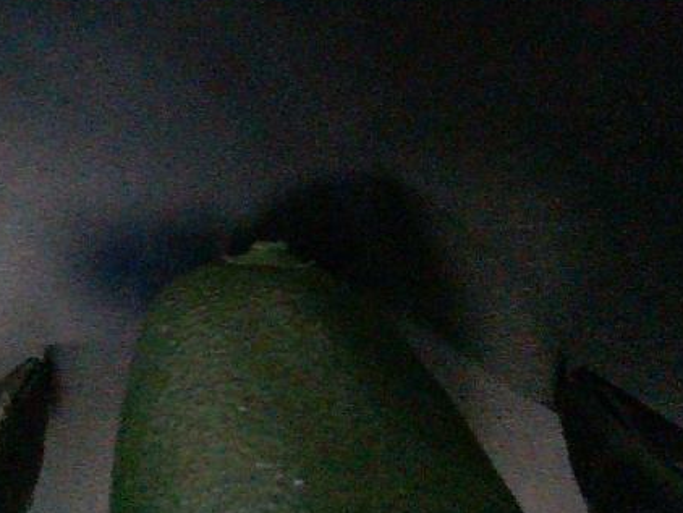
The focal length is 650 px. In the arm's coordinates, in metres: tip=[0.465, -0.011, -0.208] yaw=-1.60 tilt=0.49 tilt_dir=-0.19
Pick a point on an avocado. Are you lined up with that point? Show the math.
Avocado: at (300, 496)
Spot straight below the gripper: (301, 386)
Gap right in the image: about -0.007 m
Gap up in the image: about 0.002 m
Image right, in the arm's axes = (cos(yaw), sin(yaw)) = (cos(-1.60), sin(-1.60)) = (-0.029, -1.000)
Image up, in the arm's axes = (-sin(yaw), cos(yaw)) = (1.000, -0.029)
Move = gap right * image right + gap up * image up = -0.007 * (-0.029, -1.000) + 0.002 * (1.000, -0.029) = (0.002, 0.007) m
Goal = tip + move = (0.465, -0.011) + (0.002, 0.007) = (0.467, -0.004) m
Distance to move = sqrt(0.002^2 + 0.007^2) = 0.007 m
Lined up (within 0.02 m)? 0.007 < 0.02, so yes
